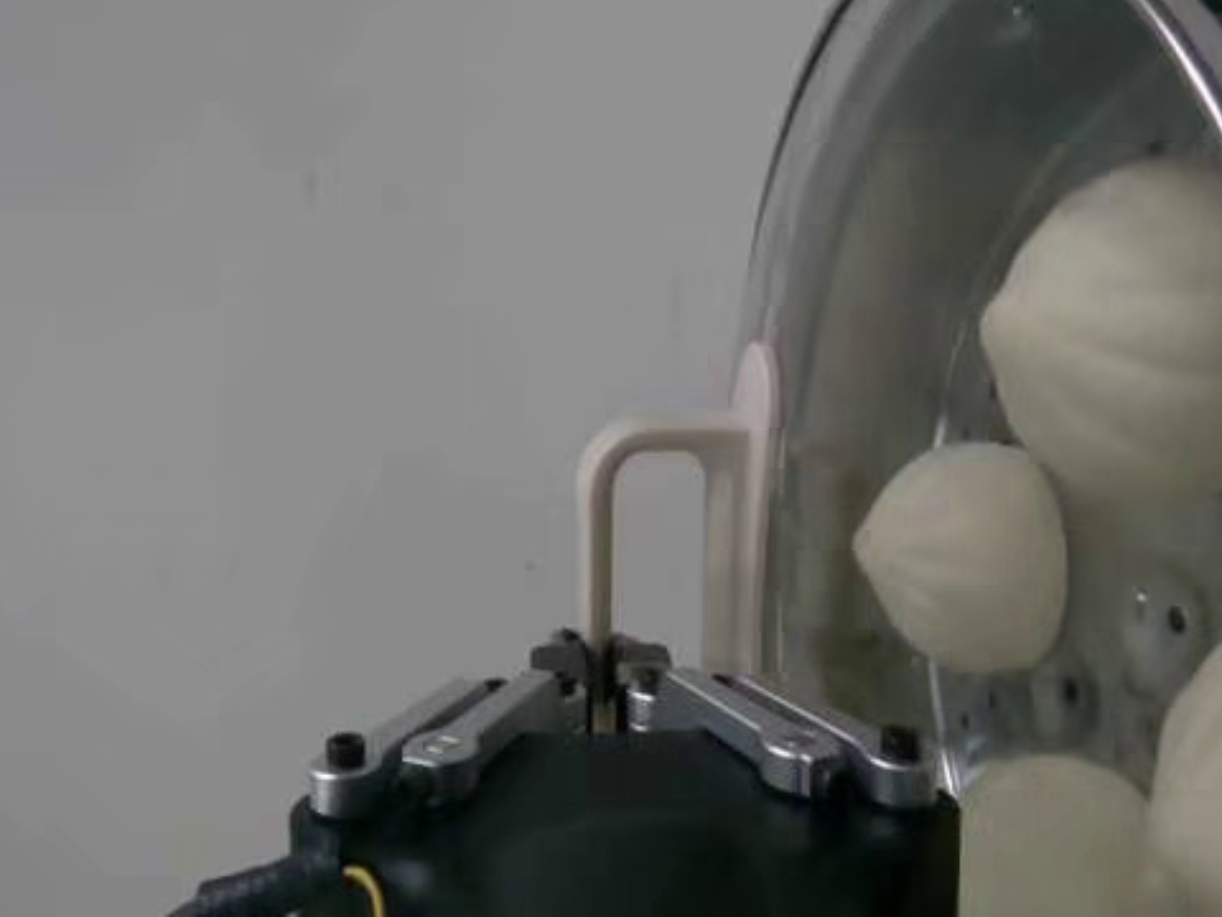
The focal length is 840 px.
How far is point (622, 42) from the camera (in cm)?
47.7
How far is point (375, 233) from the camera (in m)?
0.492
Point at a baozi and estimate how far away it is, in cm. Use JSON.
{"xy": [961, 538], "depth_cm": 25.3}
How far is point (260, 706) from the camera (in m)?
0.529
